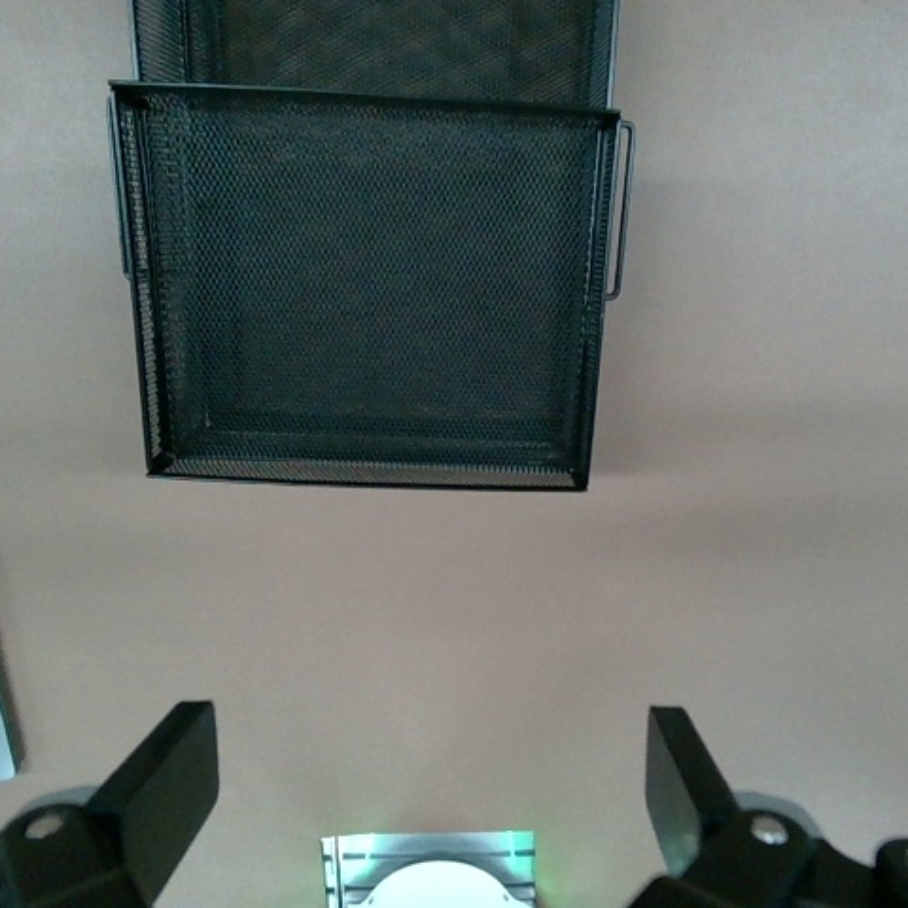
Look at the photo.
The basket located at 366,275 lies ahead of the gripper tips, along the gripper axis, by 11.6 inches.
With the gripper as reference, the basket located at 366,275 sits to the left.
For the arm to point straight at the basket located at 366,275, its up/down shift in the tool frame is 5.4 inches up.
